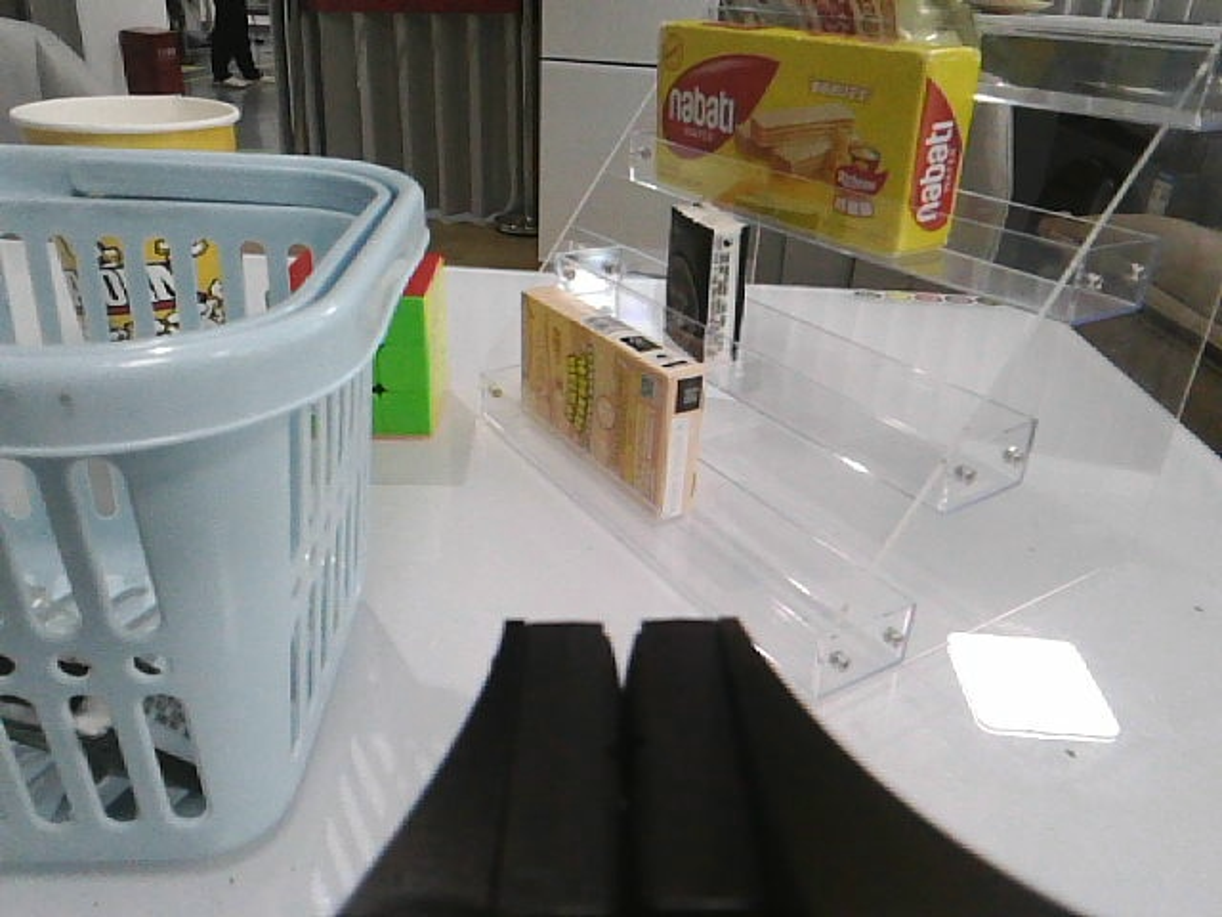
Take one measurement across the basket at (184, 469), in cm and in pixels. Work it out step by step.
Physical size ≈ 25.8 cm
Opposite edges: (213, 153), (213, 853)
Size in pixels = 853 - 153 = 700 px
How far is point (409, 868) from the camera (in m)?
0.071
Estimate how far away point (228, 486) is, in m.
0.223
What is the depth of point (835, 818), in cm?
7.4
